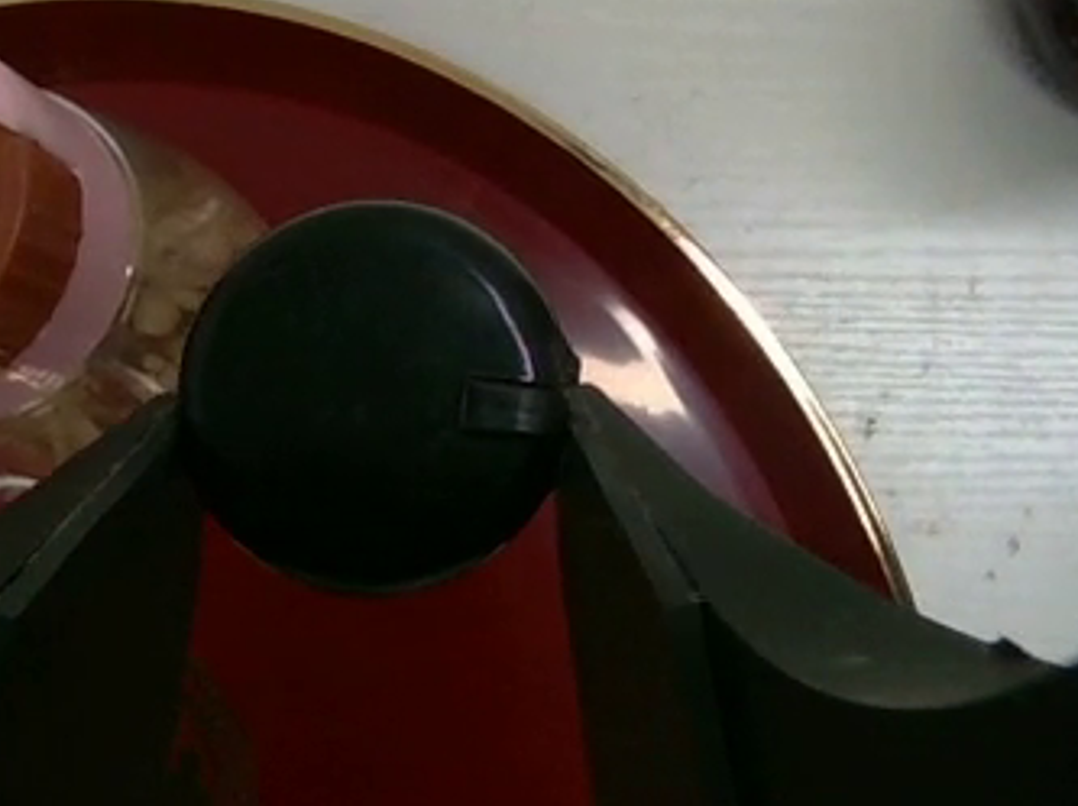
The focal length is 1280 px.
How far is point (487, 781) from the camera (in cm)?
22.4
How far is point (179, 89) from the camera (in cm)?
25.5
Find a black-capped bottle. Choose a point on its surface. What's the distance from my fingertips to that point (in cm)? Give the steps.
Where the fingertips would meet: pixel (377, 419), depth ≈ 14.9 cm
Black-capped bottle: pixel (360, 367), depth ≈ 13.1 cm
Forward = object depth - fingertip depth = 13.1 - 14.9 = -1.8 cm
Right of the fingertips ≈ -0.1 cm
Down from the fingertips ≈ -0.8 cm
Total distance = √(forward² + right² + down²) = √((-1.8)² + (-0.1)² + (-0.8)²) = 2.0 cm
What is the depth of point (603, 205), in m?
0.225
